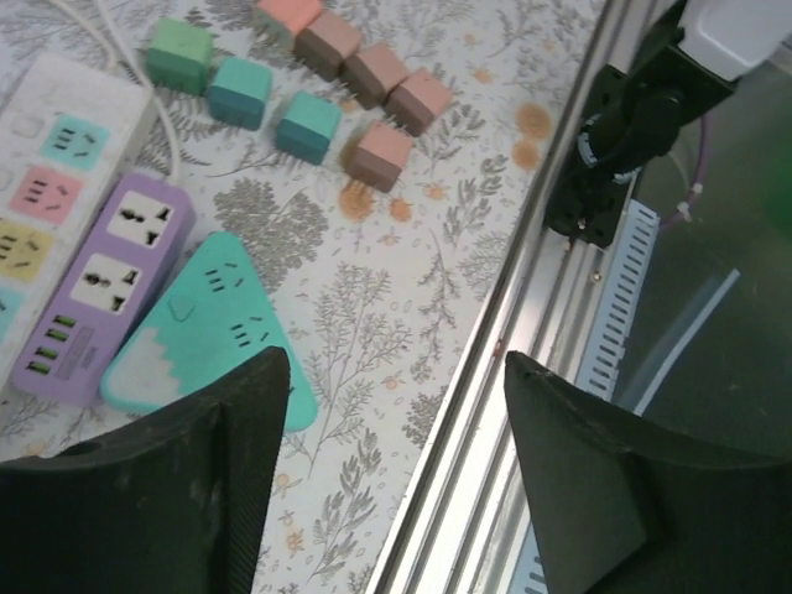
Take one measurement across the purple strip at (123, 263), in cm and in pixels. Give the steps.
Actual span ≈ 15.7 cm
Opposite edges: (47, 398), (167, 186)
Span in pixels = sqrt((167 - 47)^2 + (398 - 186)^2) = 244 px
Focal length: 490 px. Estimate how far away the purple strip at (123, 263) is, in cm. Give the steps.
Distance from the camera = focal length * actual span / span in pixels = 490 * 15.7 / 244 = 31.5 cm
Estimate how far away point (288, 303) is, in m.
0.376
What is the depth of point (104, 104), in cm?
34.2
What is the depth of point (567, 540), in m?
0.090
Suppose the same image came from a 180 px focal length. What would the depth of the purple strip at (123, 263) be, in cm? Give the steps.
Distance from the camera = focal length * actual span / span in pixels = 180 * 15.7 / 244 = 11.6 cm
